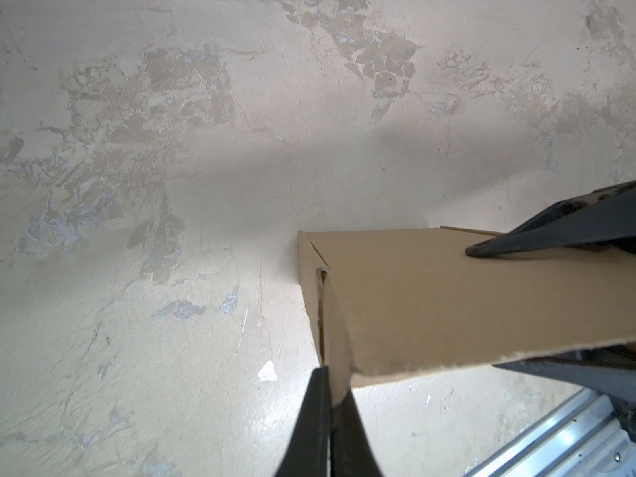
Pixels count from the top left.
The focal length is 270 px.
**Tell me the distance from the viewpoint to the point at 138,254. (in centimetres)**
24.4 centimetres

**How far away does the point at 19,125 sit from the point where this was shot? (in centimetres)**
23.7 centimetres

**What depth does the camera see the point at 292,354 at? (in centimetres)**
25.9 centimetres

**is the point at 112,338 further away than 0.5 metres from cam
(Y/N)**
N

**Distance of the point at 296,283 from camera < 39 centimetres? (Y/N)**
Y

